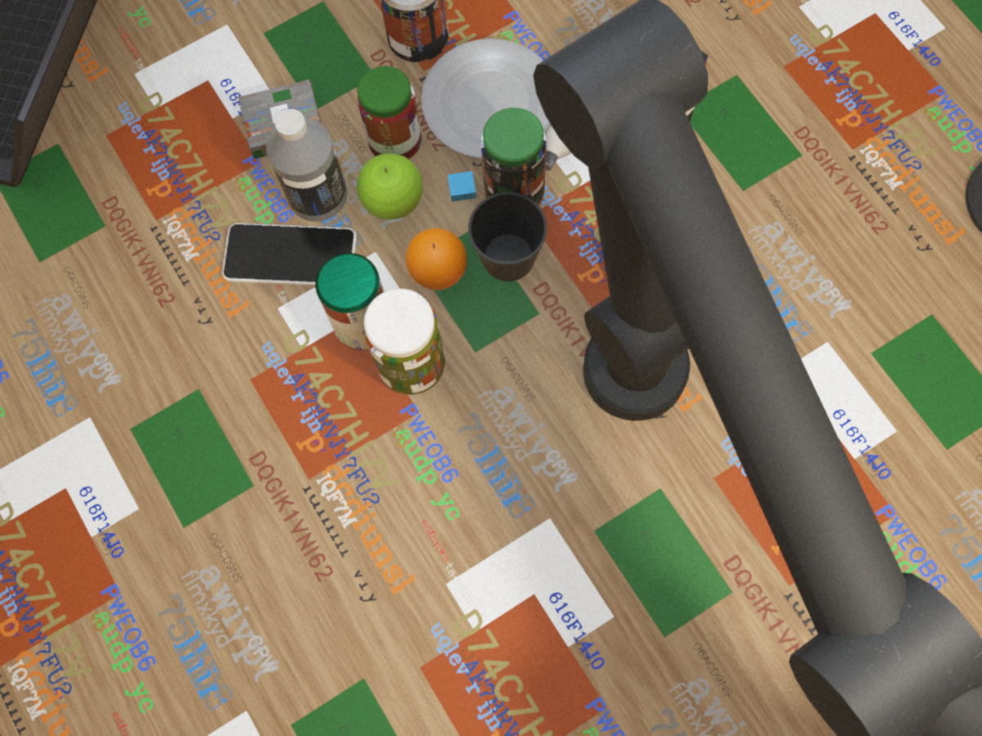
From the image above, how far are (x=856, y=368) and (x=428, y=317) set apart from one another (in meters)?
0.474

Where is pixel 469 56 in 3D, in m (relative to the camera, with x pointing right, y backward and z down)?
(-0.026, -1.332, -0.371)

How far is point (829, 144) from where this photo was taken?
4.257ft

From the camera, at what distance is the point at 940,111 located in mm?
1307

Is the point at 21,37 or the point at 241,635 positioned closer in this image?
the point at 241,635

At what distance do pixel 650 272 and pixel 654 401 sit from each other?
25.2cm

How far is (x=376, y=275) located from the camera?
113.1 centimetres

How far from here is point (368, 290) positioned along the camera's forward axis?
1.125 meters

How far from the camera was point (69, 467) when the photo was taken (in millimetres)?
1202

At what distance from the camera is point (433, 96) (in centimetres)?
131.5

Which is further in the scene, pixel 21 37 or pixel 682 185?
pixel 21 37

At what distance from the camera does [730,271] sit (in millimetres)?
746

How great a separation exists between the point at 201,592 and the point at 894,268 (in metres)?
0.829

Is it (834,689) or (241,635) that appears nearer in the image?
(834,689)

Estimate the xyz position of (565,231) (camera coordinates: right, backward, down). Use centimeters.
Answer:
(8.4, -127.2, -15.5)

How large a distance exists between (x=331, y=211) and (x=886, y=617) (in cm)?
79.1

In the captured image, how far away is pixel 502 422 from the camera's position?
1.204 meters

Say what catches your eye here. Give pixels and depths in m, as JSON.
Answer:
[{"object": "plate", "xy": [479, 90], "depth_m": 1.328}]
